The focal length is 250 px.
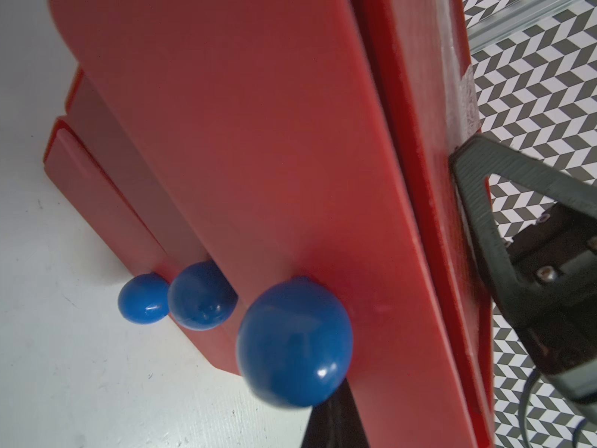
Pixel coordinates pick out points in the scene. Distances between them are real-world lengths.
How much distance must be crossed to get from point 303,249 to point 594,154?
58.8 centimetres

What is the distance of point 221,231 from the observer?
3.37 inches

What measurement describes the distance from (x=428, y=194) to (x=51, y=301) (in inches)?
8.72

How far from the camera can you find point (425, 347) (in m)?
0.074

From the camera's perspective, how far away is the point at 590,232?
9.7 centimetres

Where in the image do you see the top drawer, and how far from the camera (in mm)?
(251,155), 63 mm

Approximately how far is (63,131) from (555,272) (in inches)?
9.21

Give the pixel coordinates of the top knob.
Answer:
(294, 341)

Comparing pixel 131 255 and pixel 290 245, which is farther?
pixel 131 255

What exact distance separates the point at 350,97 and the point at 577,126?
1.945 ft

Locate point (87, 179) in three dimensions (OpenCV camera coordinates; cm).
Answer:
(-11.4, -2.3, 14.4)

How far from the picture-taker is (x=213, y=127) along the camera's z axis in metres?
0.063

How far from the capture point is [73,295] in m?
0.174

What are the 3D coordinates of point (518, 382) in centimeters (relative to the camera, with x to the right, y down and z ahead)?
(44.3, 29.8, 46.6)

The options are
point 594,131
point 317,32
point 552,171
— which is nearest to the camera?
point 317,32

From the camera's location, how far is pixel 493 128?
0.490 meters

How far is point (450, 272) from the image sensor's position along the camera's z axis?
6.7 cm

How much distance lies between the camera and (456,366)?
76 mm

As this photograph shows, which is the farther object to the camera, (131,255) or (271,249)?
(131,255)
